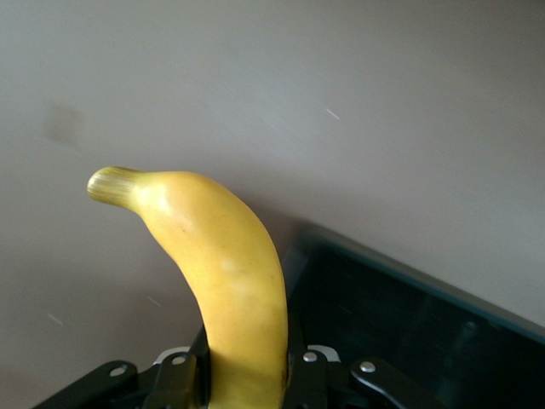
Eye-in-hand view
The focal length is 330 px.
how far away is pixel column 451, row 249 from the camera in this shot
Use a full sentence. The distance between the camera and pixel column 451, row 249 comes out to 28.6 centimeters.
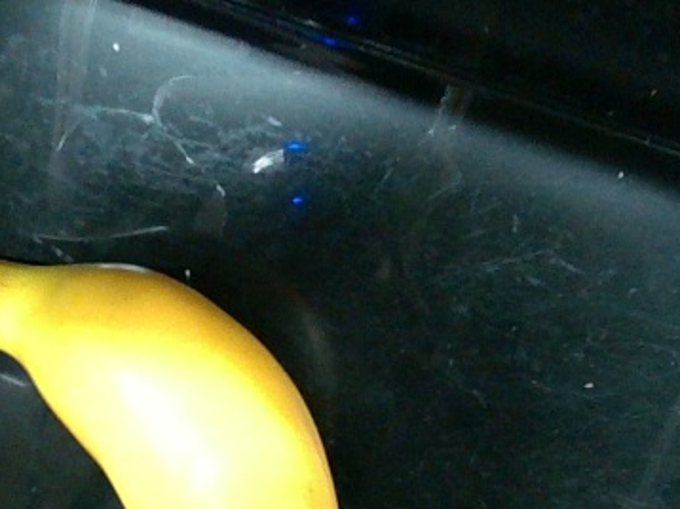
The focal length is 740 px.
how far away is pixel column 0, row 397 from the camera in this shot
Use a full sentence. The distance between the camera and pixel column 0, row 397 comes out to 17.4 centimeters.
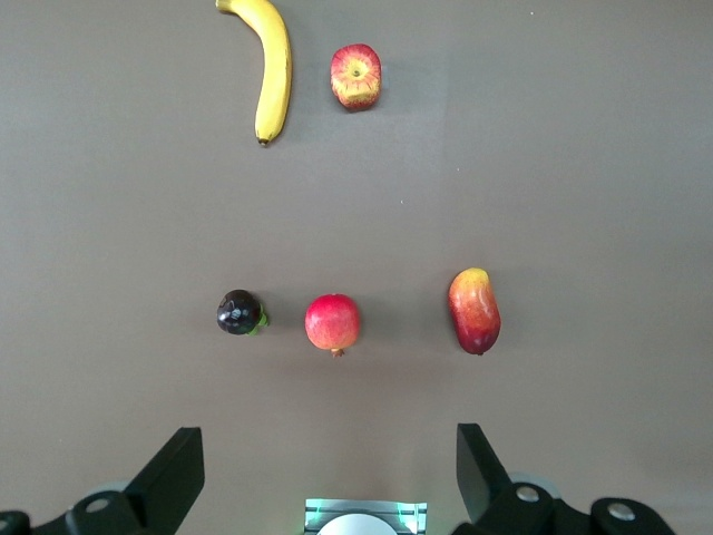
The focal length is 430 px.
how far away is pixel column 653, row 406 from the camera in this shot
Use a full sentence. The distance between the camera and pixel column 653, row 406 comes out to 65.5 centimeters.
